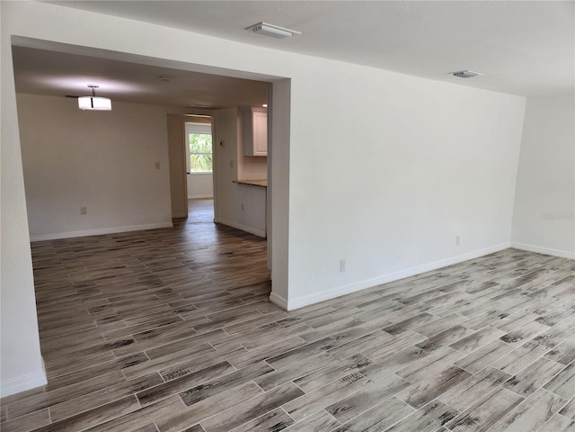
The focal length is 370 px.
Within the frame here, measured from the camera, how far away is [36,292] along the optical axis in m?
3.78

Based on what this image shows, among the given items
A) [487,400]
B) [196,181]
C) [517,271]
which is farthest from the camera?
[196,181]

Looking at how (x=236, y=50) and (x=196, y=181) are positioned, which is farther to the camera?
(x=196, y=181)

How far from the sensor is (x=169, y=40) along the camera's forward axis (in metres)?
2.49

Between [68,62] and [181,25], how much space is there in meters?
1.64

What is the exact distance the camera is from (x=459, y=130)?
4648mm

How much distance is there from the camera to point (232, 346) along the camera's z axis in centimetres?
285

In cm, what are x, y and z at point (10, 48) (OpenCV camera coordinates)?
(-151, -91, 202)

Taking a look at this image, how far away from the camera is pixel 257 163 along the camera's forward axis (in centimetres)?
730

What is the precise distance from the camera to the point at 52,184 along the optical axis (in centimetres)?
600

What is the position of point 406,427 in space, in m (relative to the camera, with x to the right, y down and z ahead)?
(0.65, 1.15, 2.03)

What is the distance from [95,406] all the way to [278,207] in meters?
2.06

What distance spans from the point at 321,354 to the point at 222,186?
5.26 m

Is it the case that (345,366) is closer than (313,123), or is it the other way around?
(345,366)

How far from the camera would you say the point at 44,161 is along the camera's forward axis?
5902 millimetres

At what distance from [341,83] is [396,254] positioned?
2027 millimetres

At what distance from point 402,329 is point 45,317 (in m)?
3.12

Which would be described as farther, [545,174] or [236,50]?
[545,174]

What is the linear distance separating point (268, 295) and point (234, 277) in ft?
2.26

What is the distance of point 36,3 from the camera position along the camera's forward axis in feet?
6.68

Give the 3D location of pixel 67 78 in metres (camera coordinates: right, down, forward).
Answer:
(-2.51, -1.56, 4.23)

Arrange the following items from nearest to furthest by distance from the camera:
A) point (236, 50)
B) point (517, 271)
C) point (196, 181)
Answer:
point (236, 50) → point (517, 271) → point (196, 181)

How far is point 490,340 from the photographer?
2982 millimetres
